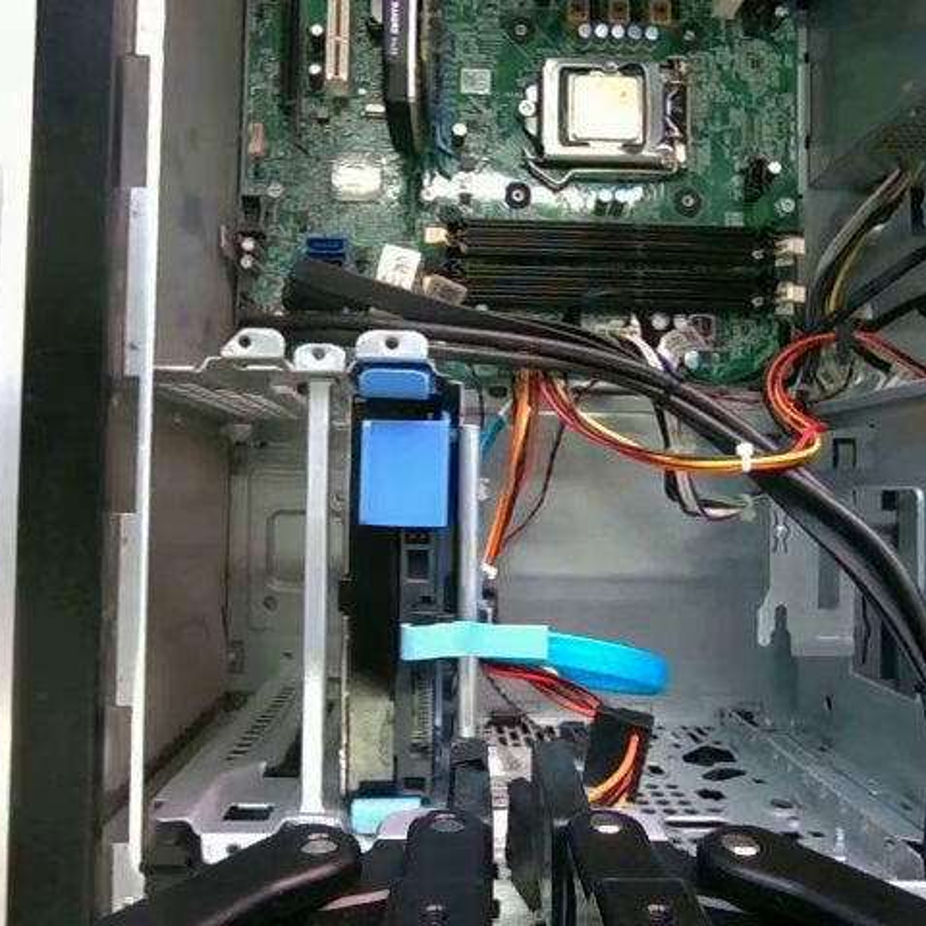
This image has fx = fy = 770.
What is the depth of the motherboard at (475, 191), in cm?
33.9
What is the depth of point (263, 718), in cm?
27.2
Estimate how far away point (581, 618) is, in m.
0.343
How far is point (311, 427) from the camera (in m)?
0.190
